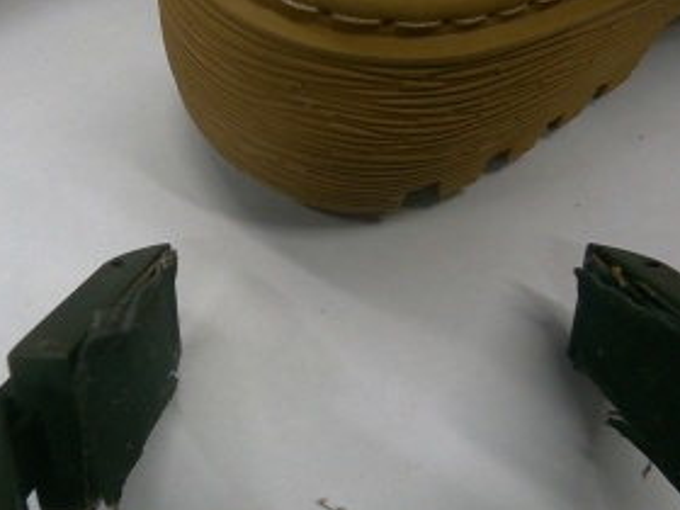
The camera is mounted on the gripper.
Query: What's the range from the camera to the spot at column 588, row 81 in centimetres?
Result: 11.4 cm
Query: how far away is the spot at column 533, row 105 from the camera in this shot
Give it in centimetres.
Result: 10.2 cm
Query: How far off is the spot at column 642, row 341 from whoever took this picture in centimetres?
Result: 7.3 cm
